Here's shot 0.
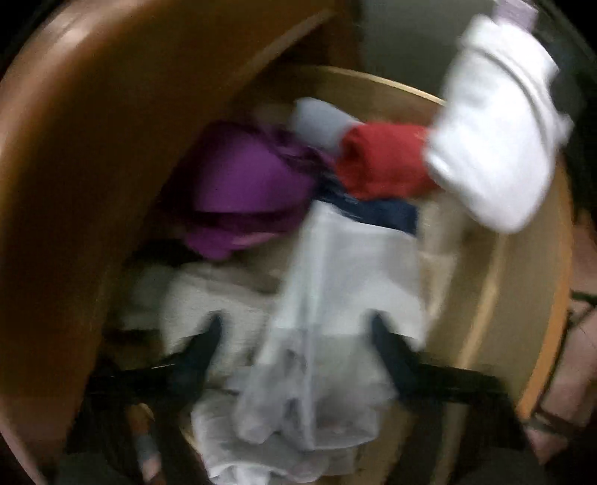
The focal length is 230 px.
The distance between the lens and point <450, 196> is 214 millimetres.
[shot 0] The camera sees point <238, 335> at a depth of 186 millimetres.
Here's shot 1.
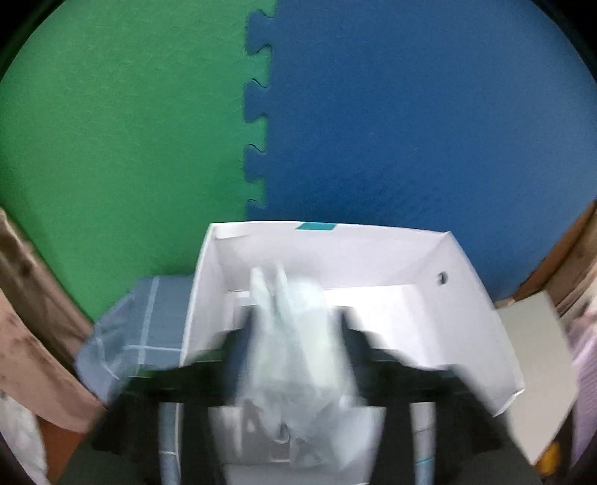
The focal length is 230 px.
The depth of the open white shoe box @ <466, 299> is 233 millimetres.
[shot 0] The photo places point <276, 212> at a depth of 212 millimetres.
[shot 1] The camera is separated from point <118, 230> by 269 millimetres.
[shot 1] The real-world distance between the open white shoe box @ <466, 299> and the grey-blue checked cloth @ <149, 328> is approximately 416 millimetres.
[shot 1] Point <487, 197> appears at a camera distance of 274 millimetres.
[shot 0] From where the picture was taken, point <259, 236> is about 205 millimetres away.
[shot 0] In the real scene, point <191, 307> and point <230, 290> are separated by 44 millimetres, point to point.
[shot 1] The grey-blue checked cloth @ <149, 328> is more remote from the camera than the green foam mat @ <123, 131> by 72 millimetres.
